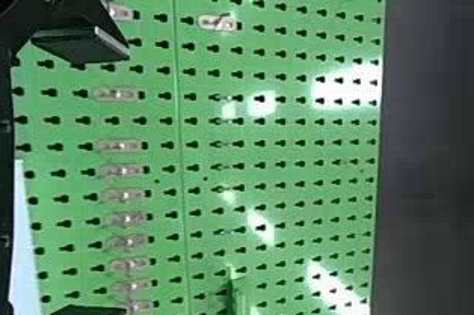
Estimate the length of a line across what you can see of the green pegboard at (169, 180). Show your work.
Actual size: about 76.6 cm
Edge pixels: (27, 180), (375, 180)
Size in the image = 375 - 27 = 348 px
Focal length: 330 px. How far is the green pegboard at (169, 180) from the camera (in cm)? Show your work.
Distance = focal length * actual size / size in the image = 330 * 76.6 / 348 = 72.6 cm
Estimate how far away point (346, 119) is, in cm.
80.3
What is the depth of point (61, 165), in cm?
60.9
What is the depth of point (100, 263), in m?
0.660
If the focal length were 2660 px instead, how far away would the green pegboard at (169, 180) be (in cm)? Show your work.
Distance = focal length * actual size / size in the image = 2660 * 76.6 / 348 = 585.5 cm
